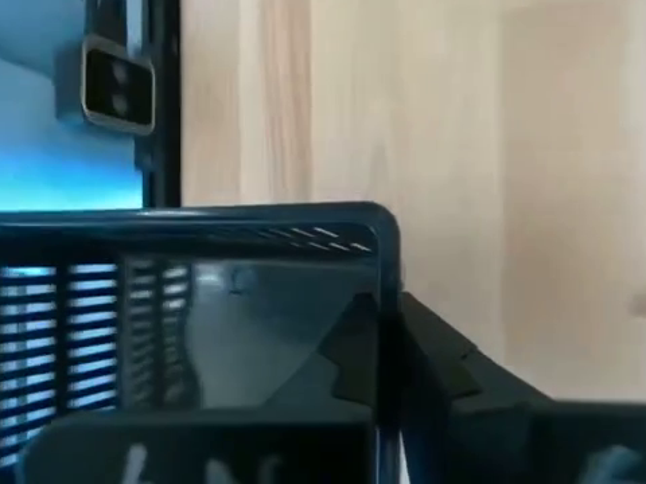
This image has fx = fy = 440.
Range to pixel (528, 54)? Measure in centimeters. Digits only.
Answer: 17.7
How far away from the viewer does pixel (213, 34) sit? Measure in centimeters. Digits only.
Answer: 26.1
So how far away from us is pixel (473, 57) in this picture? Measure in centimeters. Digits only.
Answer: 18.8
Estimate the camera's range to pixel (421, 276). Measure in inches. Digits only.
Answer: 7.8
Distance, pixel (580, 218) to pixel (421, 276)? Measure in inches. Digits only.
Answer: 2.7
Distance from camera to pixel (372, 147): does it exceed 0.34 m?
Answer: No
